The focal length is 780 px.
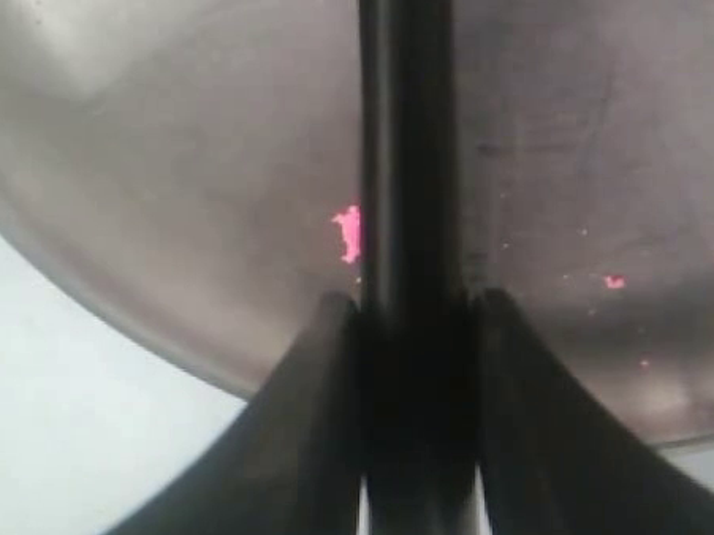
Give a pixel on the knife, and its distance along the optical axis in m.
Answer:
(402, 83), 0.120 m

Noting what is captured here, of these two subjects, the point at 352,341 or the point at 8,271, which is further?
the point at 8,271

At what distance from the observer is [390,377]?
0.414 feet

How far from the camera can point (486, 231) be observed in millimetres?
149

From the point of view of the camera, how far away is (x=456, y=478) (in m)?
0.131

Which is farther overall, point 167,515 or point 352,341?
point 352,341

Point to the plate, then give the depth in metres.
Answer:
[132,83], 0.152 metres

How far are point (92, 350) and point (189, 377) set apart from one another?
0.023 meters

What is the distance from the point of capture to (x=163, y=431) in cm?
18.5

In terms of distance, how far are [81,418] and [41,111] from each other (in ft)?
0.237

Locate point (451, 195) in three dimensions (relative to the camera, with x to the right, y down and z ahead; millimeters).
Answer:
(15, -12, 125)

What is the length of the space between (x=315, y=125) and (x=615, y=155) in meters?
0.056

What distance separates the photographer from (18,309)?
181mm

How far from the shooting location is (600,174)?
0.465 ft

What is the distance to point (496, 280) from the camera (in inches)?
5.98

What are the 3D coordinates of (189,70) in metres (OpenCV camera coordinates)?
(-0.032, -0.038, 0.149)

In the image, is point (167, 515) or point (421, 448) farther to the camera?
point (421, 448)

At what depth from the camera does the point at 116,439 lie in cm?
18.8
